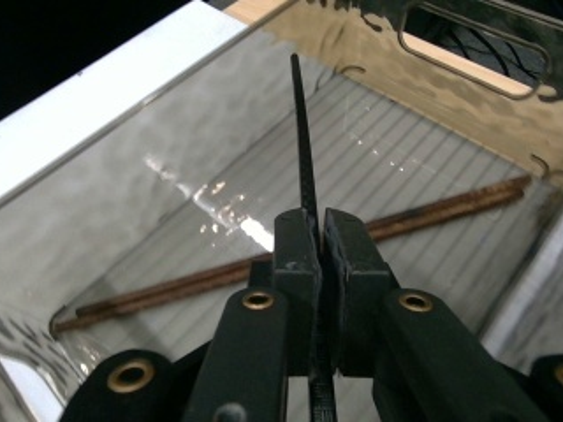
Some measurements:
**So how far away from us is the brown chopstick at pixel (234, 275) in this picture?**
0.192 meters.

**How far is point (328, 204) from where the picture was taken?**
0.218 meters.

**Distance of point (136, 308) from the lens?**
0.190 meters.

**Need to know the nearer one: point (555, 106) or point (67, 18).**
Point (555, 106).

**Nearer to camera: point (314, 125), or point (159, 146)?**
Point (159, 146).

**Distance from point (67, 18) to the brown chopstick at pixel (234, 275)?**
0.289 meters.

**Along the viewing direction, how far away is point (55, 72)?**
0.328 meters.

